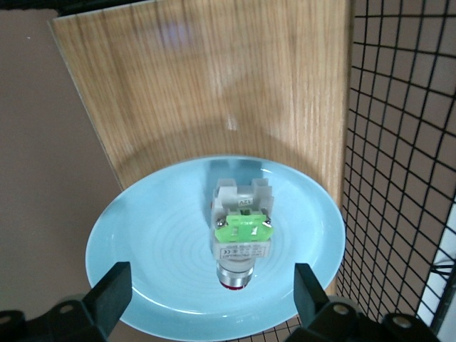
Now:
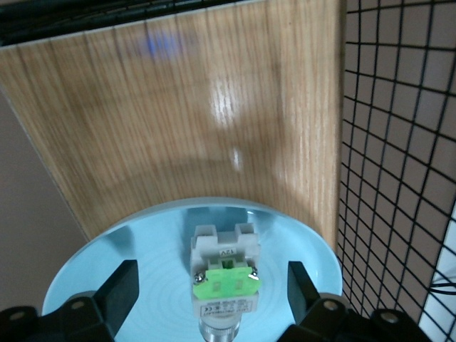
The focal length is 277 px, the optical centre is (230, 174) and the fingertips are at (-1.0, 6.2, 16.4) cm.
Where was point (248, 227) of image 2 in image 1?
[263, 182]
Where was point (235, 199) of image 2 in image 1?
[252, 157]
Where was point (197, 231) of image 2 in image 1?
[219, 183]
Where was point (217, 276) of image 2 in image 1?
[236, 221]
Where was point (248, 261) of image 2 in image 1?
[263, 210]
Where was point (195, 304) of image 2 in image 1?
[216, 246]
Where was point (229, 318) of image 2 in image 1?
[244, 262]
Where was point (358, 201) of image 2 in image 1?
[361, 161]
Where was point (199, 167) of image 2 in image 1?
[222, 127]
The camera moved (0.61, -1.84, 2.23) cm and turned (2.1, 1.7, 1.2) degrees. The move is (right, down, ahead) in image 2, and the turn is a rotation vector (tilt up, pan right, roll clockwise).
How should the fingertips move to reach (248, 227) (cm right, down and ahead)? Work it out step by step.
Same point in image 1: (263, 182)
Lens distortion: small
With the camera's turn undone = (263, 182) rotated by (-2.1, -1.7, -1.2) degrees = (255, 192)
Shift in y = 192 − 227 = -35 px
Pixels from centre = 192 − 174 = 18 px
Depth = (focal length × move down − pixels from centre × move ahead) / shift = (277 × (-1.84) − 18 × 2.23) / (-35) = (-509.68 − 40.14) / (-35) = -549.82 / (-35) = 15.7 cm
Right of the camera = (x − centre x) × depth / focal length = (248 − 230) × 15.7 / 277 = 1.0 cm
Down from the camera = (y − centre y) × depth / focal length = (227 − 174) × 15.7 / 277 = 3.0 cm
Offset = (right, down, depth) − fingertips = (1.0, 3.0, 15.7) − (-1.0, 6.2, 16.4) = (2.0, -3.2, -0.7) cm
Would the fingertips close on that exact spot? no
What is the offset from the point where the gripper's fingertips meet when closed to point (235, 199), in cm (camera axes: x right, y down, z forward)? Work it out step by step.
Same point in image 1: (252, 157)
Lens distortion: small
With the camera's turn undone = (252, 157) rotated by (-2.1, -1.7, -1.2) degrees = (243, 167)
Shift in y = 167 − 199 = -32 px
Pixels from centre = 167 − 174 = -7 px
Depth = (focal length × move down − pixels from centre × move ahead) / shift = (277 × (-1.84) − (-7) × 2.23) / (-32) = (-509.68 − (-15.61)) / (-32) = -494.07 / (-32) = 15.4 cm
Right of the camera = (x − centre x) × depth / focal length = (235 − 230) × 15.4 / 277 = 0.3 cm
Down from the camera = (y − centre y) × depth / focal length = (199 − 174) × 15.4 / 277 = 1.4 cm
Offset = (right, down, depth) − fingertips = (0.3, 1.4, 15.4) − (-1.0, 6.2, 16.4) = (1.3, -4.8, -1.0) cm
Would the fingertips close on that exact spot? no
